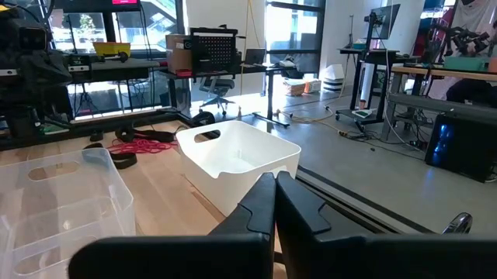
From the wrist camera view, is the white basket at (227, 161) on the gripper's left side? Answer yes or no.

yes

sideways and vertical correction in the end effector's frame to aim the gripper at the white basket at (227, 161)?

2.6 in left and 6.4 in down

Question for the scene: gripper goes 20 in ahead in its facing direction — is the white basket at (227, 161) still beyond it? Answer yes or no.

no

